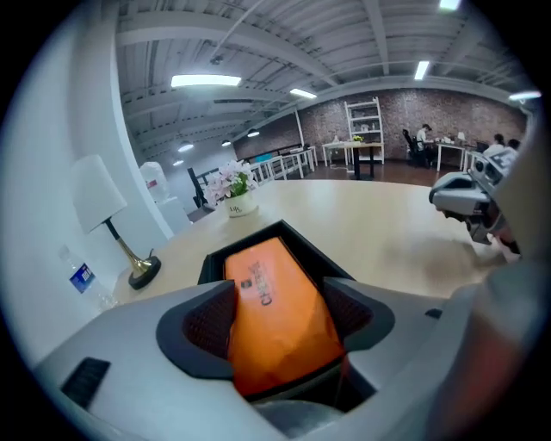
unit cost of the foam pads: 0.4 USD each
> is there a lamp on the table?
Yes, on the left
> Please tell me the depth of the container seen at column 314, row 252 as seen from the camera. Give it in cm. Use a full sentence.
As far as I can tell, the container seen at column 314, row 252 is 13.3 cm from the camera.
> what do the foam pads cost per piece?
0.4 USD
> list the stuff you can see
Gripper jaws, an orange package, a black tray or box, a table lamp, a water bottle, potted flowers, a second gripper-like device, desks, shelves and a few people.
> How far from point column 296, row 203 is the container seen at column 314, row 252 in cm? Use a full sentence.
The container seen at column 314, row 252 and point column 296, row 203 are 34.2 cm apart.
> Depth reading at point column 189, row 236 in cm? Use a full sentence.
From the lens, point column 189, row 236 is about 45.4 cm away.
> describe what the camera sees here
A wrist or hand-held gripper camera looks across a light tabletop in a large open office, with its jaws around an orange item at a black tray or box.
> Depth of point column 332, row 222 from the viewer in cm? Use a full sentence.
From where the picture was taken, point column 332, row 222 is about 31.4 cm away.
